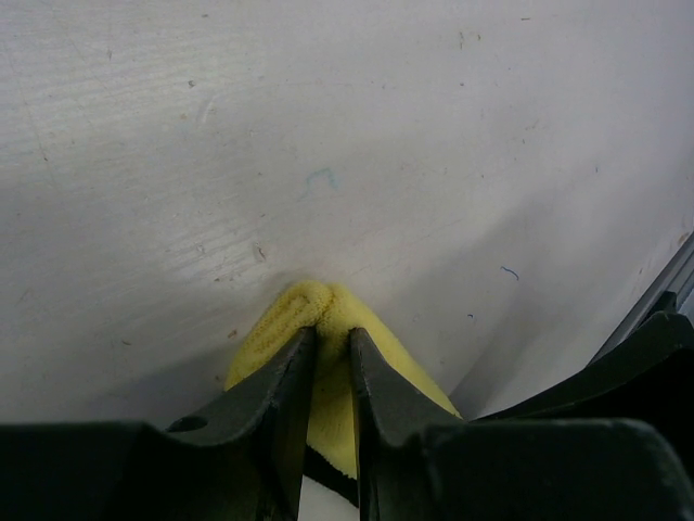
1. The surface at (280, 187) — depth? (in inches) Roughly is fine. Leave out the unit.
6
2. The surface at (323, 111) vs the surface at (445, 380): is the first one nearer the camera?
Yep
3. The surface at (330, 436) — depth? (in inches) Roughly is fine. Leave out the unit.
6
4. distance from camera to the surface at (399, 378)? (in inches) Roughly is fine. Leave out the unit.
4
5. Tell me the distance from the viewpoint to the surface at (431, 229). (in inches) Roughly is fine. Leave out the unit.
8
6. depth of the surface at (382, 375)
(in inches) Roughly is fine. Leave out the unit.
4
